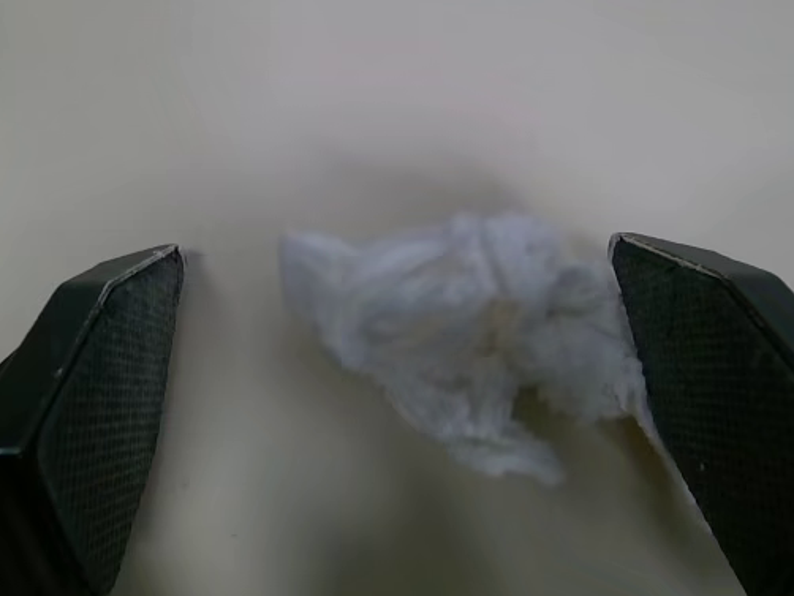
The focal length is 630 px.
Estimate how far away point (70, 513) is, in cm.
6.1
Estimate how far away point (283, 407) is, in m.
0.091
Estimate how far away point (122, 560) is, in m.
0.074
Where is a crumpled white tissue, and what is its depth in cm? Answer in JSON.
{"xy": [468, 335], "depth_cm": 8.4}
